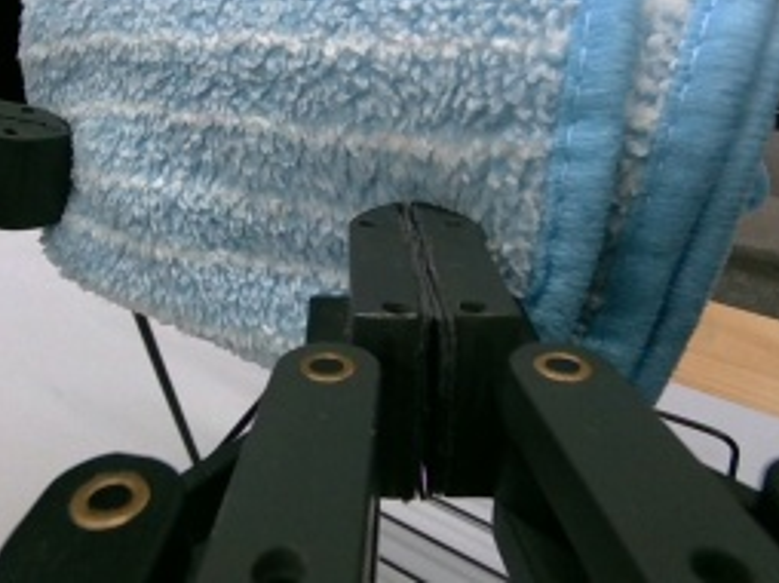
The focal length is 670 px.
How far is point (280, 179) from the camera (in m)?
0.130
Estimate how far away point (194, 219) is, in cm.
13.9
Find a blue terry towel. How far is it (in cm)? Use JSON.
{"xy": [513, 69], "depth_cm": 10.8}
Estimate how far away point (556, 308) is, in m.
0.114
